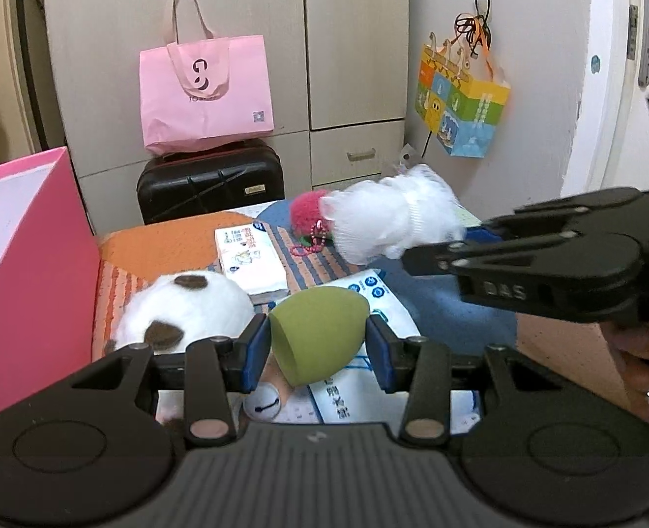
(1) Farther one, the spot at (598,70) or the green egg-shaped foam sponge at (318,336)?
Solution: The spot at (598,70)
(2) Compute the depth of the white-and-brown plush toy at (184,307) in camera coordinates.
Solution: ~16.2 cm
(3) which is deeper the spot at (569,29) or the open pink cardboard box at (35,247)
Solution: The spot at (569,29)
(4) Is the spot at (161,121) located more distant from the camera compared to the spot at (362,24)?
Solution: No
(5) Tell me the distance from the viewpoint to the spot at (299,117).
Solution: ~100.4 cm
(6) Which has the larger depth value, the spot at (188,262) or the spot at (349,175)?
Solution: The spot at (349,175)
